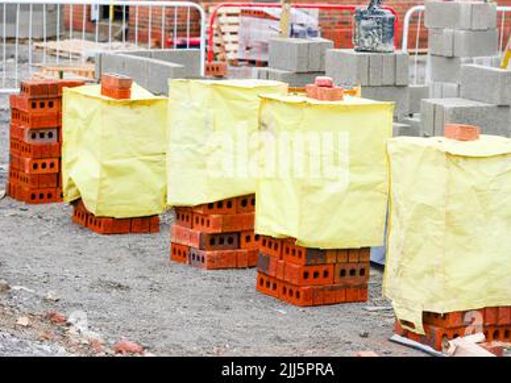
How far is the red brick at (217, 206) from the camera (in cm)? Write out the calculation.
Opposite edges: (192, 209), (235, 204)
Physical size ≈ 35.2 cm
Size in pixels = √((235 − 192)² + (209 − 204)²) = 43 px
Focal length ≈ 1390 px
Depth = focal length × physical size ÷ size in pixels = 1390 × 35.2 ÷ 43 = 1137.9 cm
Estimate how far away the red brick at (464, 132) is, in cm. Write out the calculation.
Opposite edges: (444, 131), (480, 133)
Physical size ≈ 24.1 cm
Size in pixels = √((480 − 444)² + (133 − 131)²) = 36 px
Depth = focal length × physical size ÷ size in pixels = 1390 × 24.1 ÷ 36 = 930.5 cm
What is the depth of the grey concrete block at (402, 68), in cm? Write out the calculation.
Opposite edges: (402, 52), (402, 86)
Physical size ≈ 35.2 cm
Size in pixels = 86 − 52 = 34 px
Depth = focal length × physical size ÷ size in pixels = 1390 × 35.2 ÷ 34 = 1439.1 cm
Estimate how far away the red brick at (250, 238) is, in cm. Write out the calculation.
Opposite edges: (238, 239), (260, 239)
Physical size ≈ 17.6 cm
Size in pixels = 260 − 238 = 22 px
Depth = focal length × physical size ÷ size in pixels = 1390 × 17.6 ÷ 22 = 1112.0 cm
